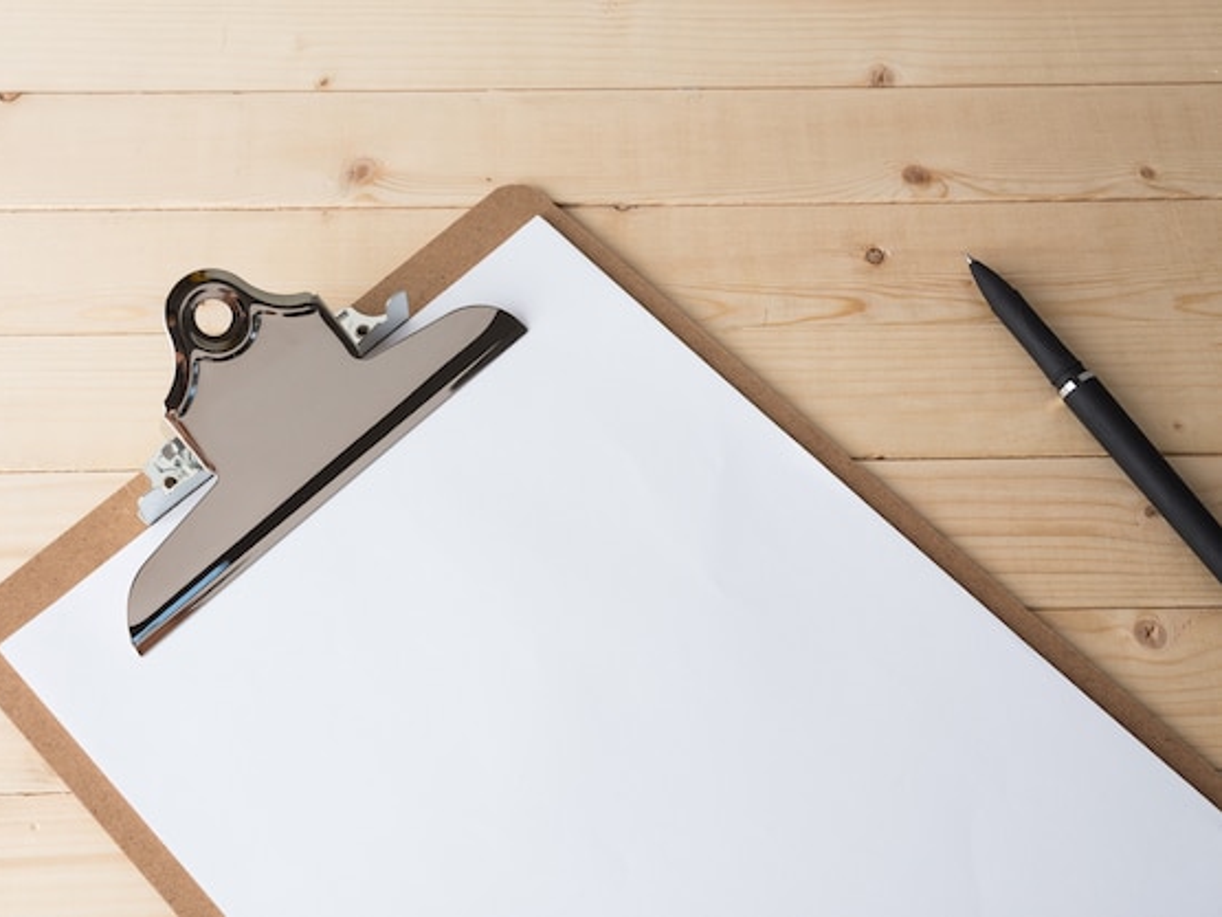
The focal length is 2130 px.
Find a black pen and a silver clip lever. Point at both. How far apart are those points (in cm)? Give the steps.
Black pen: pixel (1106, 421), depth ≈ 64.5 cm
Silver clip lever: pixel (282, 421), depth ≈ 63.3 cm
Gap in the image plane ≈ 24.8 cm
Depth gap = 64.5 − 63.3 = 1.2 cm
Total distance = √(gap in the image plane² + depth gap²) = √(24.8² + 1.2²) = 24.8 cm
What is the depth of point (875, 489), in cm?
64.6
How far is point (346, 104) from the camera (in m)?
0.713
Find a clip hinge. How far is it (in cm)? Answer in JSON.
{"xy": [170, 478], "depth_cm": 63.5}
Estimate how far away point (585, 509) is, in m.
0.640
